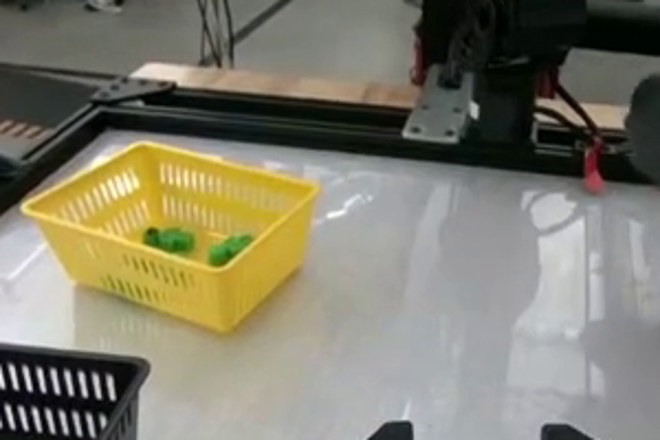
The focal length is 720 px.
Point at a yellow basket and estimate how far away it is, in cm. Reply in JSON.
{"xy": [161, 188], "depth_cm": 51.1}
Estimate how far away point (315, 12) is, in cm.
364.2
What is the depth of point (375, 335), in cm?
43.5
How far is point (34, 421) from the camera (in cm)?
34.7
